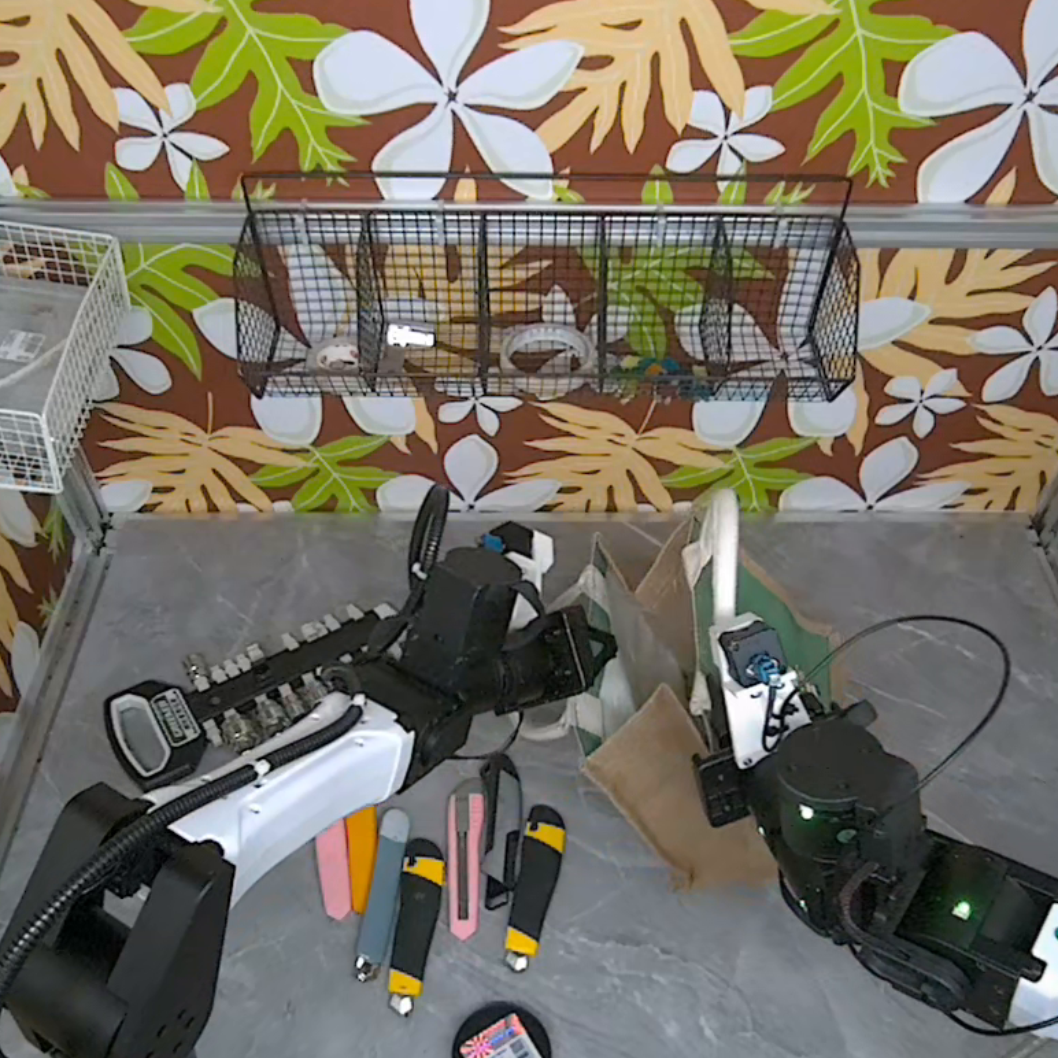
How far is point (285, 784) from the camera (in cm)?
55.1
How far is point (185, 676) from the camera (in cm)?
106.7
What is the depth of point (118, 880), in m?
0.518
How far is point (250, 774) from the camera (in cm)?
53.3
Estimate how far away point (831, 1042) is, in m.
0.849
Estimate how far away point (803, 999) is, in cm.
87.2
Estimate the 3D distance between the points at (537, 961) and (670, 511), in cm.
60.4
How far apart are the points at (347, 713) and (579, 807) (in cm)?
42.2
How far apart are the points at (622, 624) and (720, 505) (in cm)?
23.6
